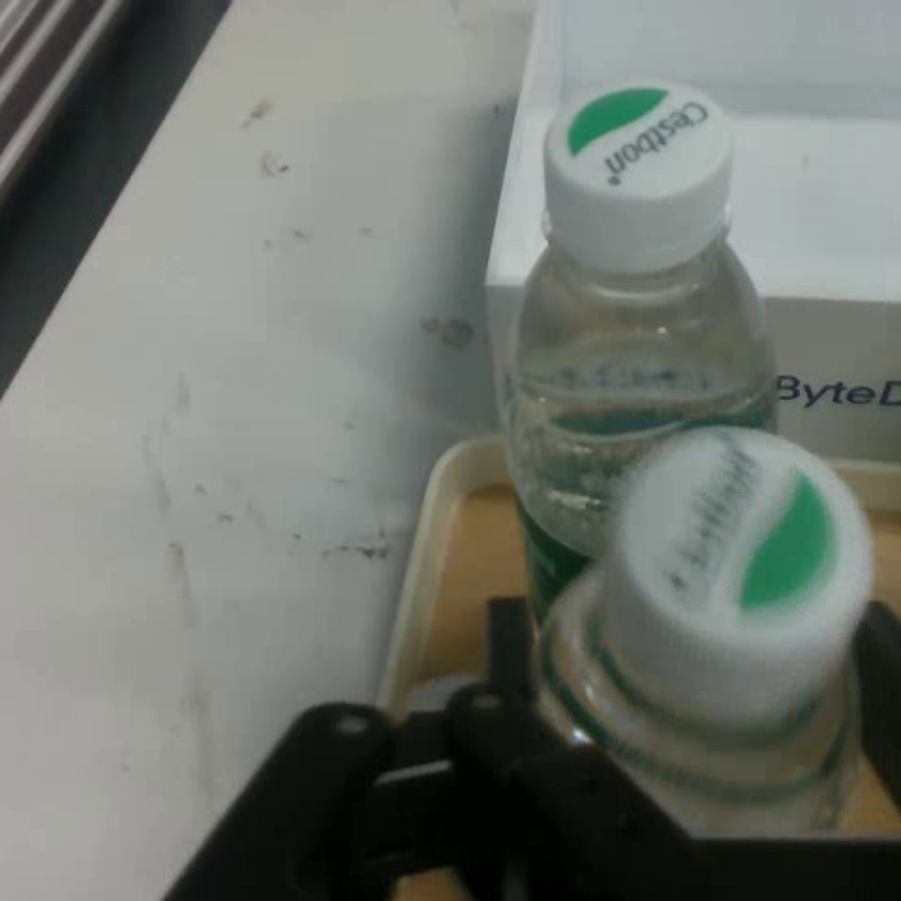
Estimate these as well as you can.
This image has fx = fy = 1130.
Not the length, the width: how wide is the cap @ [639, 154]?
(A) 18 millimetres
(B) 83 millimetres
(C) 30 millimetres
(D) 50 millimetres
(C) 30 millimetres
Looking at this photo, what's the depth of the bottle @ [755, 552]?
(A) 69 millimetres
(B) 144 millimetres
(B) 144 millimetres
